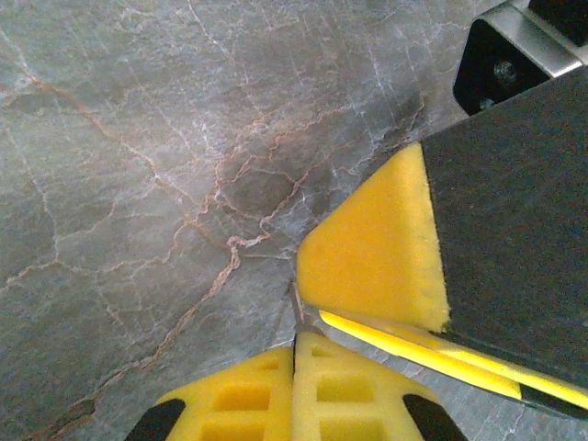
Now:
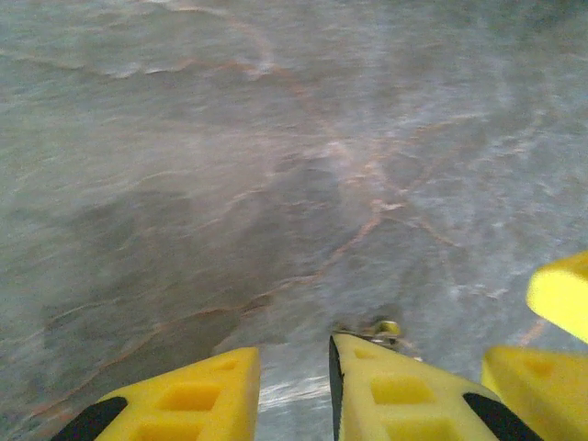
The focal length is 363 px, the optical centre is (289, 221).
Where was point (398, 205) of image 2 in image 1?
[262, 237]
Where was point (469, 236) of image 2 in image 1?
hidden
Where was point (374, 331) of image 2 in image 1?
hidden
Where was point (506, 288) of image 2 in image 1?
hidden
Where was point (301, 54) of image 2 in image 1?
[86, 58]
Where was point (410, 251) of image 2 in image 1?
[286, 289]
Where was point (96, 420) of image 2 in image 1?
on the gripper
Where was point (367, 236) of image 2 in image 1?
[226, 285]
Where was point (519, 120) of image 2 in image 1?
[403, 106]
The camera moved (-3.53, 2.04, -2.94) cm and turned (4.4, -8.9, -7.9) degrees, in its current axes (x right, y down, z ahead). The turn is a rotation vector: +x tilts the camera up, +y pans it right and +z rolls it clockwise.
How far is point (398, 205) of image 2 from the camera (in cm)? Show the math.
Match in image 1: (262, 237)
Lens distortion: small
With the camera's turn undone = (262, 237) rotated by (-4.4, 8.9, 7.9) degrees = (314, 265)
Shift in x = 314 − 398 = -84 px
Pixels from centre = 314 − 289 = 25 px
Depth = (focal length × move right − pixels from centre × move ahead) / shift = (363 × (-3.53) − 25 × (-2.94)) / (-84) = (-1281.39 − (-73.5)) / (-84) = -1207.89 / (-84) = 14.4 cm
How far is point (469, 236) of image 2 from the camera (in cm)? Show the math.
Match in image 1: hidden, so can't triangulate
Depth by eye ≈ 15.9 cm
